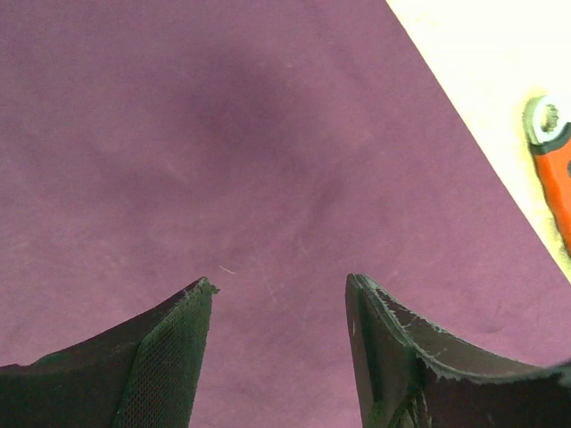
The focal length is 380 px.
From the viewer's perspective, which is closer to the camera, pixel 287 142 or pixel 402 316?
pixel 402 316

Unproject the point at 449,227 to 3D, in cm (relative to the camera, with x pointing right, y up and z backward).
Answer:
(10.7, -0.9, -24.5)

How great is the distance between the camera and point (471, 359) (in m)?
0.067

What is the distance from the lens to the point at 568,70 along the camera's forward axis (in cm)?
25.9

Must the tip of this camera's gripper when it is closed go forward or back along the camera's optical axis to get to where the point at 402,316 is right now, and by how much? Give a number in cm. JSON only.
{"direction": "back", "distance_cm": 5.1}

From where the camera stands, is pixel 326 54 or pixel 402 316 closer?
pixel 402 316

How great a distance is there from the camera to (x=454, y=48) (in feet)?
0.746

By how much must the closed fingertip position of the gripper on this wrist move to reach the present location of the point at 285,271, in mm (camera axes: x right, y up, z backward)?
(0, -7, -66)

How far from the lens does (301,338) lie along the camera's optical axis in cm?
22.5

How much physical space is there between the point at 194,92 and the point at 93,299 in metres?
0.110

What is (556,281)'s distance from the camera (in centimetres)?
28.7

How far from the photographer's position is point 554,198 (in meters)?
0.265

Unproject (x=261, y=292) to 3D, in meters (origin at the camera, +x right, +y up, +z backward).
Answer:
(-0.013, -0.044, -0.212)

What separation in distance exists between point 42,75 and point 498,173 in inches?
10.43

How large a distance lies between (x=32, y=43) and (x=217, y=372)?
0.585ft

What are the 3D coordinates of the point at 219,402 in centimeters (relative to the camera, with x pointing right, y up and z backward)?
(-3.7, -10.6, -21.5)

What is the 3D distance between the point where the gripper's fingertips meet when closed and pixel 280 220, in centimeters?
6.5

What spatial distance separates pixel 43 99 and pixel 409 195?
19.4 centimetres

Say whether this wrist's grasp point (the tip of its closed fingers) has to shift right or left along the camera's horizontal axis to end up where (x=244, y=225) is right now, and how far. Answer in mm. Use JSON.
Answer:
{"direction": "left", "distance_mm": 21}

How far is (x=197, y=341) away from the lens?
12.4cm

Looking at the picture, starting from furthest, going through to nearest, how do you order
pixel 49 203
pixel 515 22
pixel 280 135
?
1. pixel 515 22
2. pixel 280 135
3. pixel 49 203

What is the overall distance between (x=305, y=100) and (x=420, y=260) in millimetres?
125

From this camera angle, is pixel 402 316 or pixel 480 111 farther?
pixel 480 111

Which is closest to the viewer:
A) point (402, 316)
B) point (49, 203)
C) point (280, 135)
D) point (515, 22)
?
point (402, 316)

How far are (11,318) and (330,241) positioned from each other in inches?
6.26

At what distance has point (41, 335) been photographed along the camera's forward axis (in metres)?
0.182

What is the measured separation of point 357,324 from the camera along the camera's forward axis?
4.86 inches
